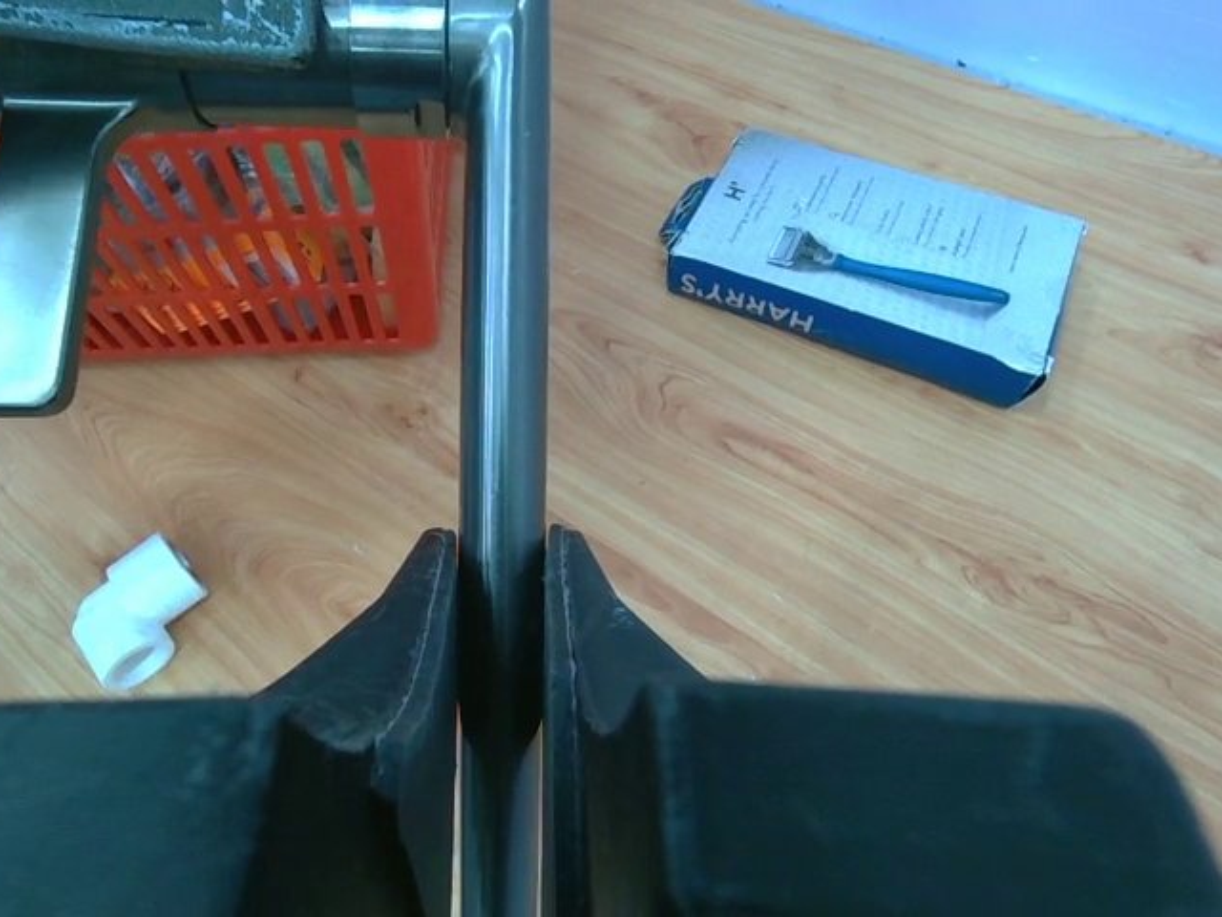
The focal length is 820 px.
Q1. Tell me the width of the white elbow fitting at pixel (151, 591) in the real world.
A1. about 6 cm

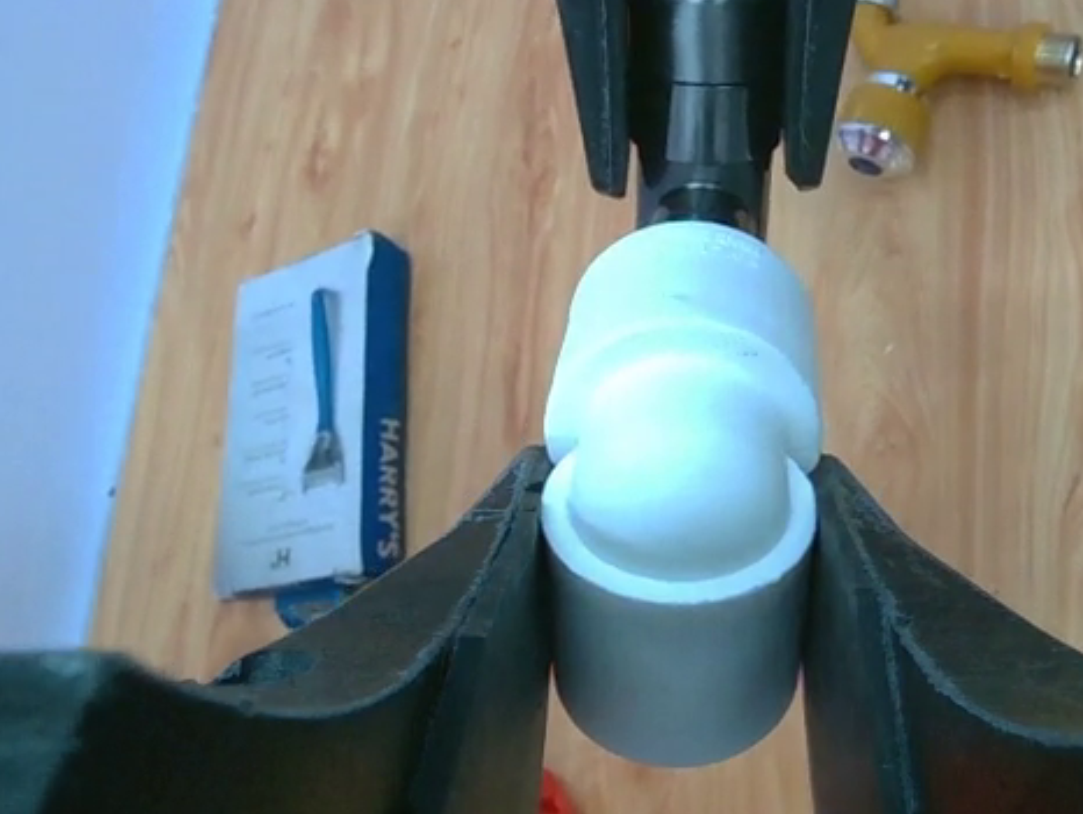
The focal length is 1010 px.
Q2. Tell me the width of the white fitting at pixel (684, 429) in the real world.
A2. about 3 cm

